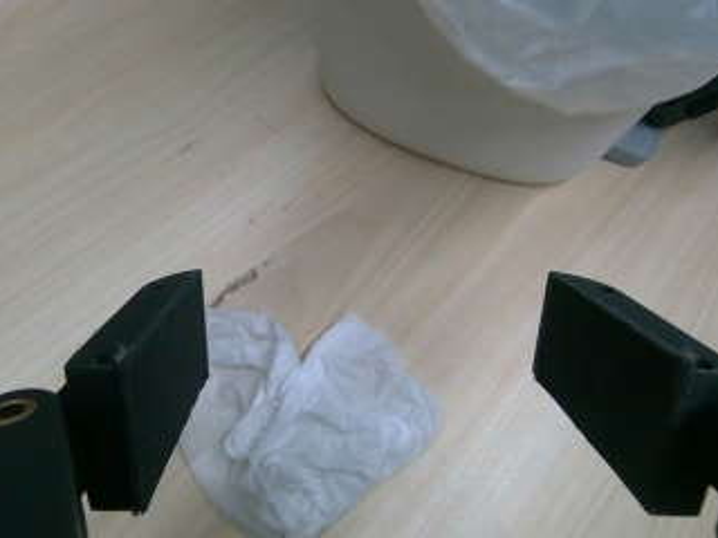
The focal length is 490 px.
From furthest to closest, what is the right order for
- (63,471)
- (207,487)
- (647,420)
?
(207,487)
(647,420)
(63,471)

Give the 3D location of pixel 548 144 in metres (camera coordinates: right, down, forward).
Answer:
(0.095, -0.063, 0.252)

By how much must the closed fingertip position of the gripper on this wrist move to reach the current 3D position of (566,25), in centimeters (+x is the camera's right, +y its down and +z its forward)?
(6.0, -8.1, 3.7)

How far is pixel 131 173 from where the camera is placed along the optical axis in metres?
0.247

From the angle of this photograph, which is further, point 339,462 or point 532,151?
point 532,151

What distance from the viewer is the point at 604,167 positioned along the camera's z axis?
30.3 cm

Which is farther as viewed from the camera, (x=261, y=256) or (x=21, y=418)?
(x=261, y=256)

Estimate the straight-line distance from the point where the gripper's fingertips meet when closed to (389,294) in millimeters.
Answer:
127

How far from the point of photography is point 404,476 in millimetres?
204

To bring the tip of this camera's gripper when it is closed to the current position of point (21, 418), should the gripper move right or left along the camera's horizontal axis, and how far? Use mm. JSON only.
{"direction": "left", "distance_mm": 46}

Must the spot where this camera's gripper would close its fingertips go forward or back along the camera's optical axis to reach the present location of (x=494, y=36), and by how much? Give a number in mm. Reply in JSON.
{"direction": "forward", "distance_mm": 43}

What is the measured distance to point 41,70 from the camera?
10.54 inches

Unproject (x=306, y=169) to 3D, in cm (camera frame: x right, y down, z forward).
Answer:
(-2.9, -5.5, 26.5)

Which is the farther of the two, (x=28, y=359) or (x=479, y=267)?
(x=479, y=267)

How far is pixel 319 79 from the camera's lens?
0.297m

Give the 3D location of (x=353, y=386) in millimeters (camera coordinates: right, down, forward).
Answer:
(-3, 51, 211)

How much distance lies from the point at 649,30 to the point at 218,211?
0.189 m

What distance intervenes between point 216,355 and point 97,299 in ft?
0.203

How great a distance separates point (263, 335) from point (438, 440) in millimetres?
89

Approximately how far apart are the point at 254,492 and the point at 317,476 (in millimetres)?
25

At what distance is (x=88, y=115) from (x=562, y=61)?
236 millimetres

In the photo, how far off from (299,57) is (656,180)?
23.1 centimetres

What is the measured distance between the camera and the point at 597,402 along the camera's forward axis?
0.279 feet

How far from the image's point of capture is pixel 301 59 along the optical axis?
302mm

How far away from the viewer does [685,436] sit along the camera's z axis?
0.071m

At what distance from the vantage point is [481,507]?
204mm

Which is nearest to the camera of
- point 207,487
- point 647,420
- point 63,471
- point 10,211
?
point 63,471
